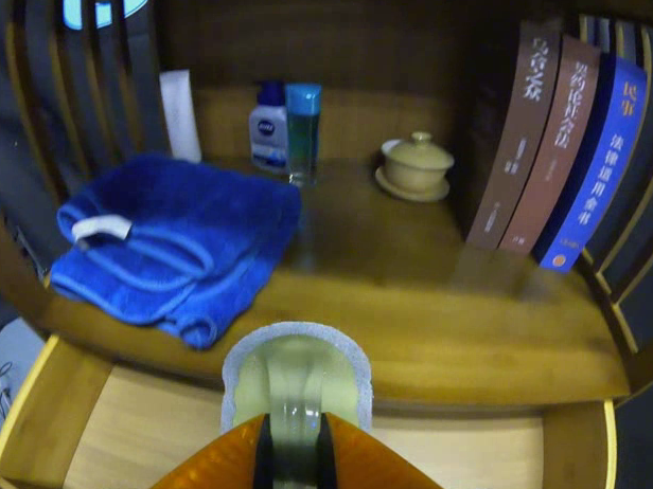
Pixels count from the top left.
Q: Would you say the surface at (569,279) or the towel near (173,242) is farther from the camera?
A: surface at (569,279)
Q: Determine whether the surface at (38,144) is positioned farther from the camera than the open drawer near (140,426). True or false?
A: False.
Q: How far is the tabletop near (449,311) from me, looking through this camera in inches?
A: 10.3
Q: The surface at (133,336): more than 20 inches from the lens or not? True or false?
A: False.
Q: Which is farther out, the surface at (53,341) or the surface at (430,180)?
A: surface at (430,180)
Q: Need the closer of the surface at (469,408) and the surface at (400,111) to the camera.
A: surface at (469,408)
